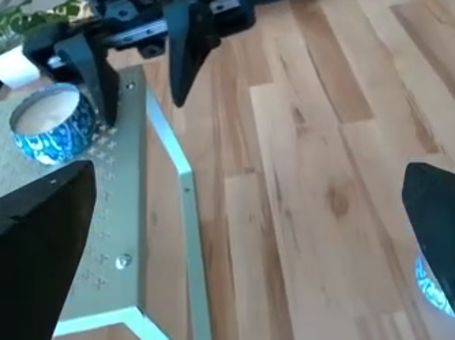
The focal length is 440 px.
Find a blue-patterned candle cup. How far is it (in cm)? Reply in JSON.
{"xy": [52, 121], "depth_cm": 33.4}
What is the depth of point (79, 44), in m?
0.346
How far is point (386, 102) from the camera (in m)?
0.508
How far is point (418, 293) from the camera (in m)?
0.348
